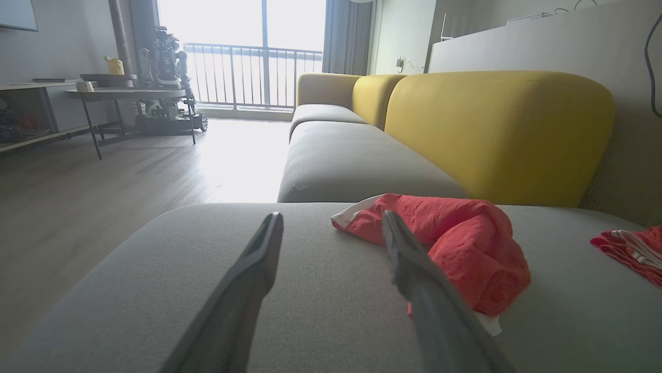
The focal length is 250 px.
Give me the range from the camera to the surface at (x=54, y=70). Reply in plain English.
The surface at (x=54, y=70) sits 1.91 m from the camera.
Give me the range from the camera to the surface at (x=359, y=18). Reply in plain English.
The surface at (x=359, y=18) sits 3.02 m from the camera.
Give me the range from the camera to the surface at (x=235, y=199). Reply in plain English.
The surface at (x=235, y=199) sits 1.29 m from the camera.
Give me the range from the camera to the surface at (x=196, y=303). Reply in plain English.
The surface at (x=196, y=303) sits 0.27 m from the camera.
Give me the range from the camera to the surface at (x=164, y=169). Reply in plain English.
The surface at (x=164, y=169) sits 1.60 m from the camera.
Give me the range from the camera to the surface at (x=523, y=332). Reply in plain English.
The surface at (x=523, y=332) sits 0.25 m from the camera.
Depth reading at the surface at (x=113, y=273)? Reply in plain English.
Along the camera's viewing axis, the surface at (x=113, y=273) is 0.32 m out.
